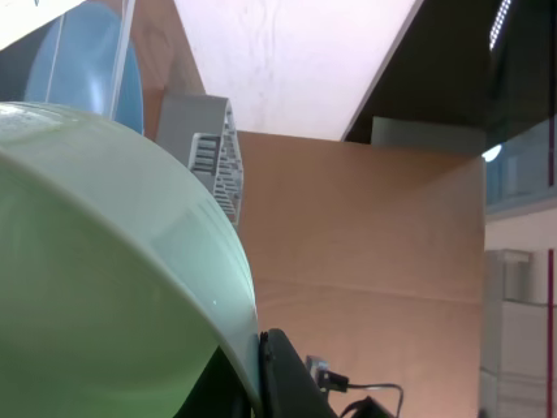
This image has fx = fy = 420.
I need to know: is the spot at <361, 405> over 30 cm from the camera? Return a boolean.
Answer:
true
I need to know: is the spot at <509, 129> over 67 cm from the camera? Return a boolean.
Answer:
true
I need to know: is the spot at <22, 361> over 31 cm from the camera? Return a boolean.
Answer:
false
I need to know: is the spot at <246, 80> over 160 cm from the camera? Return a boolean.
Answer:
false
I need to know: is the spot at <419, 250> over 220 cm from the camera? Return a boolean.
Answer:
false
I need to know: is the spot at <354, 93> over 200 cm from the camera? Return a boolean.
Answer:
false
